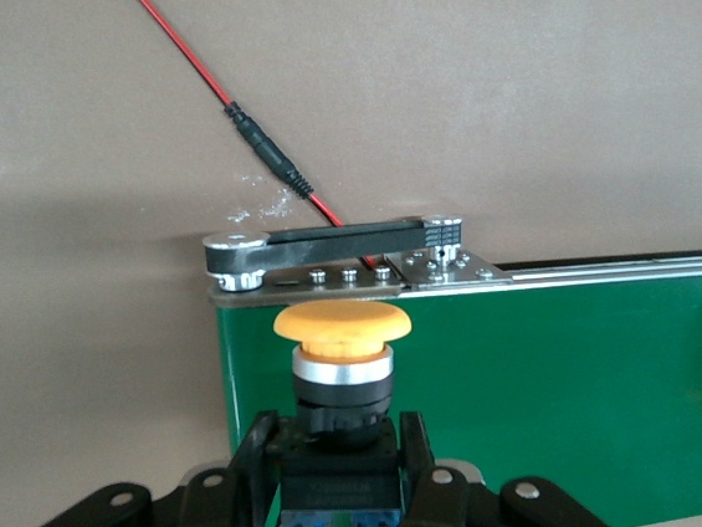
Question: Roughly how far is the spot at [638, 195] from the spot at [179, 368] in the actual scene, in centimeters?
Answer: 29.7

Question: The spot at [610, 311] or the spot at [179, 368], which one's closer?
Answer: spot at [610, 311]

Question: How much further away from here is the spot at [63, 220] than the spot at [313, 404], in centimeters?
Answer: 11.1

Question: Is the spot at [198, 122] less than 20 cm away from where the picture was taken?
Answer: no

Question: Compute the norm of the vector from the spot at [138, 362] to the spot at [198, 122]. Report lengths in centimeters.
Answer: 13.6

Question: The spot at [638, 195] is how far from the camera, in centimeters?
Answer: 29.5

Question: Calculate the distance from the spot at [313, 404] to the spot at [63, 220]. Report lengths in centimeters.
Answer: 18.5

